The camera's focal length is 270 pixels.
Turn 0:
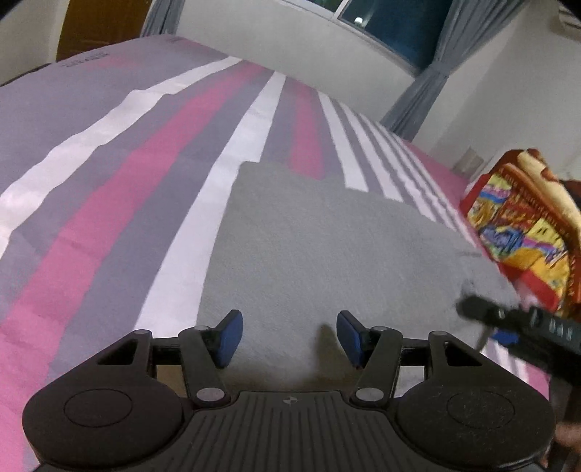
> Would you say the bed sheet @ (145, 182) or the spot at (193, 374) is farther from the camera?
The bed sheet @ (145, 182) is farther.
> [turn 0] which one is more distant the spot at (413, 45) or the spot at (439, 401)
the spot at (413, 45)
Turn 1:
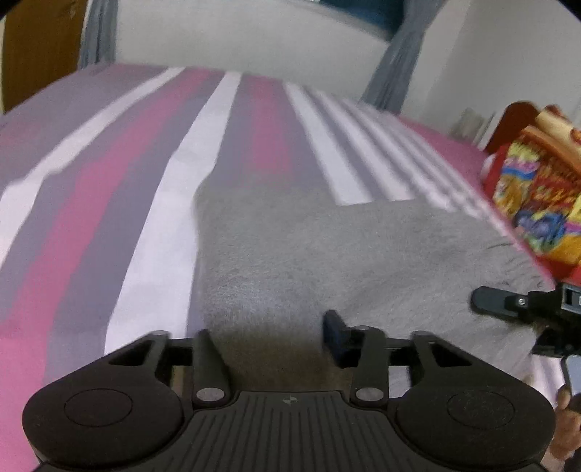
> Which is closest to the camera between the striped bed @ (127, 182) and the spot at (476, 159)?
The nearer one is the striped bed @ (127, 182).
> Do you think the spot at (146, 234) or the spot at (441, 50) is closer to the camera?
The spot at (146, 234) is in front.
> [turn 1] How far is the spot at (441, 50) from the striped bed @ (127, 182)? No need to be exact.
Roughly 1963 millimeters in a straight line.
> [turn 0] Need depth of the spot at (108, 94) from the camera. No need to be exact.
The camera is 358 millimeters from the spot at (108, 94).
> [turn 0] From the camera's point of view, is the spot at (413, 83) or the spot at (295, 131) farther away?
The spot at (413, 83) is further away.
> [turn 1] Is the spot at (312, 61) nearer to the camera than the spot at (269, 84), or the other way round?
It looks like the spot at (269, 84) is nearer.
